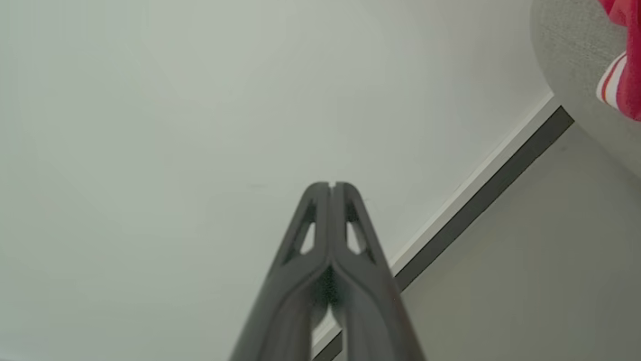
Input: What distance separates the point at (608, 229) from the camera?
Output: 572 millimetres.
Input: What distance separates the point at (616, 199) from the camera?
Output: 579 millimetres.
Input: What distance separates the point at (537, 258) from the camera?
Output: 648 millimetres.
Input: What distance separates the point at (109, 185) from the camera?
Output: 725 millimetres.
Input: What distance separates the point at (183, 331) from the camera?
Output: 907 millimetres.
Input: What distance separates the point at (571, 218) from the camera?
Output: 630 millimetres.
